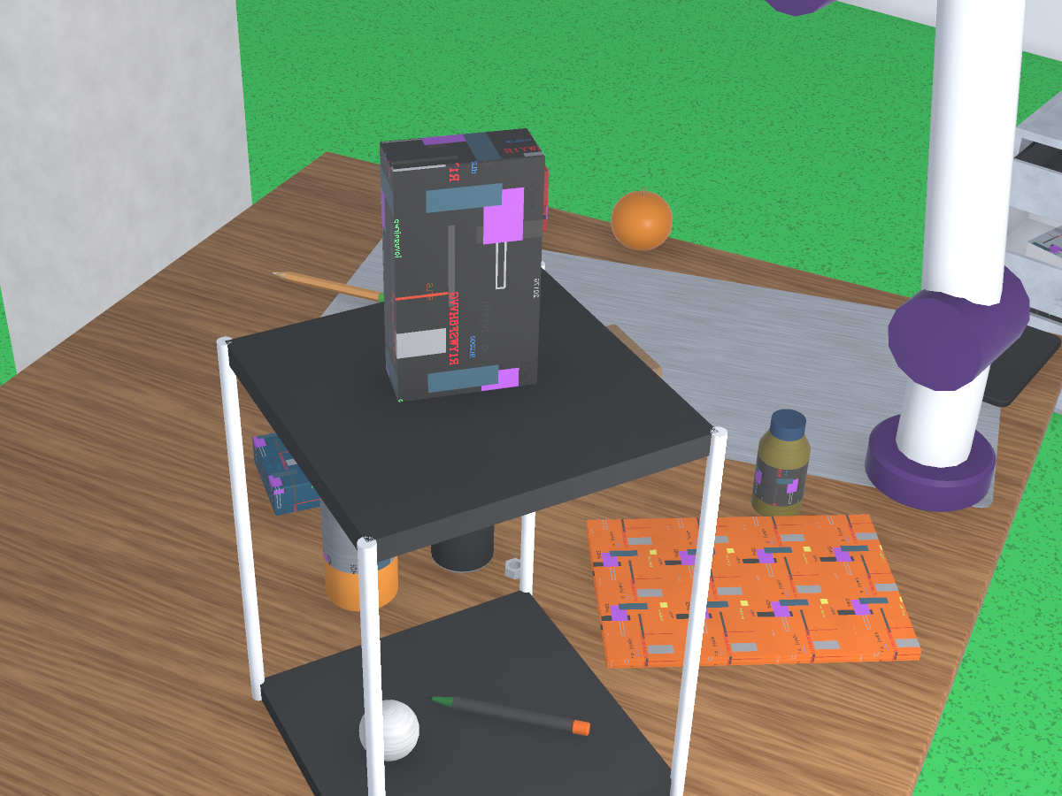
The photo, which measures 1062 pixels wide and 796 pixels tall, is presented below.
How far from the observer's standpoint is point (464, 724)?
1.155 meters

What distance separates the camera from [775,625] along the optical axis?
126.1cm

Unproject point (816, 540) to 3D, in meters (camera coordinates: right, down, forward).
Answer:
(0.245, 0.123, 1.350)

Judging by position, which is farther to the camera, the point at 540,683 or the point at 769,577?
the point at 769,577

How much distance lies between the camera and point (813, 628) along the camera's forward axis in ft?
4.132

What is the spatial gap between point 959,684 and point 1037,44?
2750 millimetres

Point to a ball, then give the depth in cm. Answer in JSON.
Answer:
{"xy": [396, 730], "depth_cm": 110.0}

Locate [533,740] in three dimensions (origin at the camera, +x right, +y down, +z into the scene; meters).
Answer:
(0.002, 0.250, 1.144)

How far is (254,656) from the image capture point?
45.90 inches

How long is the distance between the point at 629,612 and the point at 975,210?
0.427 meters

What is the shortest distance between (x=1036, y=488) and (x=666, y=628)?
184.7cm

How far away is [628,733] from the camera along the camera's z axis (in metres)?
1.153

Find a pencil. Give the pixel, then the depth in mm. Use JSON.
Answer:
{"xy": [332, 286], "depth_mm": 1680}

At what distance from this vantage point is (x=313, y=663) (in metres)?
1.203

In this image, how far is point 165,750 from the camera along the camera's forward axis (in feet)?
3.767

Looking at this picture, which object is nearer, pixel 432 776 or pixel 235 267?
pixel 432 776

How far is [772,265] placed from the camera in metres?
1.765

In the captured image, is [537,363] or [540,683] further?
[540,683]

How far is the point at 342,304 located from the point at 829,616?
653 mm
